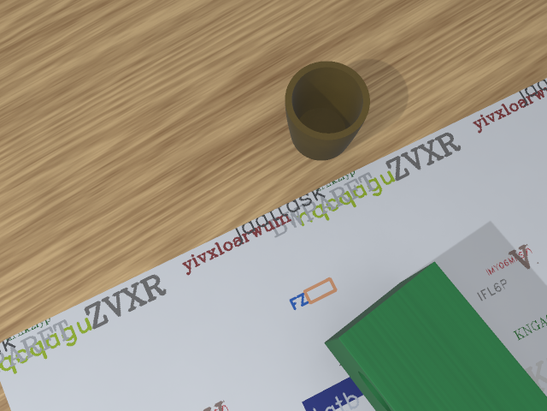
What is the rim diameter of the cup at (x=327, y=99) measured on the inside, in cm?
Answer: 4
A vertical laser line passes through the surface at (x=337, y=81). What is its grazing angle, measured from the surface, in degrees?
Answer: 4
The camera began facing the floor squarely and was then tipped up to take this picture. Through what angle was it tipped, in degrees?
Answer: 14
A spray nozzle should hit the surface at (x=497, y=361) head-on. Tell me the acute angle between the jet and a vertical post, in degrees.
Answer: 0
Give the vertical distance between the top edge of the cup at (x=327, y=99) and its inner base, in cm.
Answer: 5
